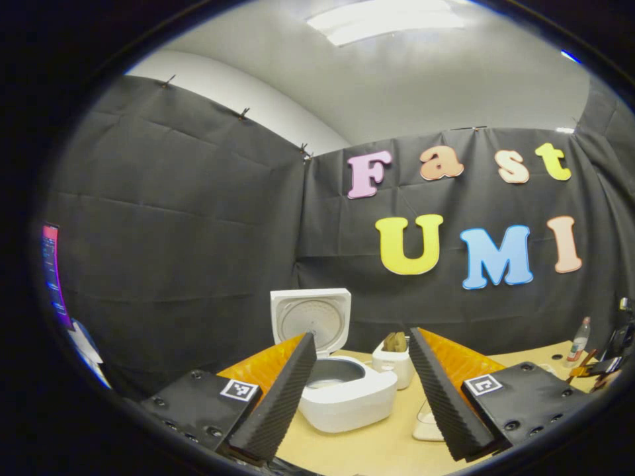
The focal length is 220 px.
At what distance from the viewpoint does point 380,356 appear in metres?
0.584

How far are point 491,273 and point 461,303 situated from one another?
0.712 feet

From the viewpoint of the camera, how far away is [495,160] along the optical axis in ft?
2.502

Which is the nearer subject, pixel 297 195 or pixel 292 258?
pixel 292 258

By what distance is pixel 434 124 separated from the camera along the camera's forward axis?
2.259 metres

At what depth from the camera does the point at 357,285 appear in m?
1.084

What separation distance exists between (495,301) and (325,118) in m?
3.296

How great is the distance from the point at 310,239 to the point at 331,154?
772 millimetres

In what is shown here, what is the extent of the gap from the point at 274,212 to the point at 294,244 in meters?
0.280

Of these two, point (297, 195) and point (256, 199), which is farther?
point (297, 195)

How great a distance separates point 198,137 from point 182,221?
50.8 cm

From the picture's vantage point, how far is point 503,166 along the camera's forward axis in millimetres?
732

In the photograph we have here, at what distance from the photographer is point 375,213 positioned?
3.746ft

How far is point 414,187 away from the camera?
103.7cm

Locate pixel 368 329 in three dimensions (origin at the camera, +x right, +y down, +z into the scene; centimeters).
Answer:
(24.7, 54.6, 98.4)

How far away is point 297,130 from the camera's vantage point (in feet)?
7.887

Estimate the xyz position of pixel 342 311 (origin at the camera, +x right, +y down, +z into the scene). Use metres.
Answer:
(0.073, 0.267, 0.638)

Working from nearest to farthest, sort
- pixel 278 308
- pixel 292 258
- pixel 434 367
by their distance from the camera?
pixel 434 367
pixel 278 308
pixel 292 258

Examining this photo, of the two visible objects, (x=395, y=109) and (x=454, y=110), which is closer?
(x=454, y=110)

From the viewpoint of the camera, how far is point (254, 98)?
181.7cm

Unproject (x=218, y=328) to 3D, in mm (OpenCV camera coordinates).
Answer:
(-501, 486, 858)

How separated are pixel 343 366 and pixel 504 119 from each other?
338.4 centimetres

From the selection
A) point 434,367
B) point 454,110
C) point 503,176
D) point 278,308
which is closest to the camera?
point 434,367
